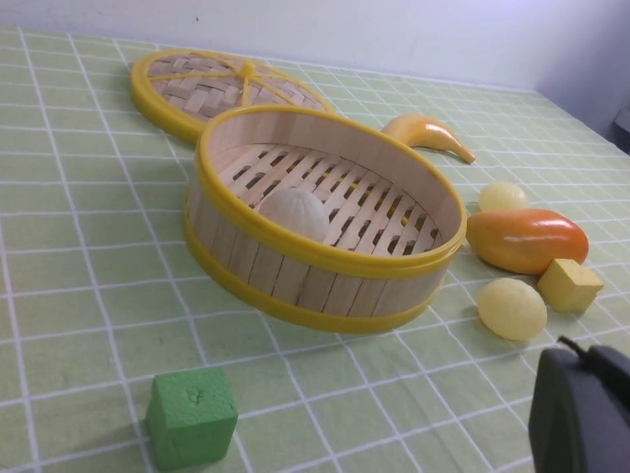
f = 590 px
Relative to the camera, the spot at (450, 64) sits at a depth of 1.049 metres.
The distance separating the spot at (450, 64) and the spot at (466, 405) is roughly 0.796 metres.
The depth of the spot at (369, 441) is 0.339 metres.
The spot at (346, 429) has a depth from the camera of 0.341 metres.
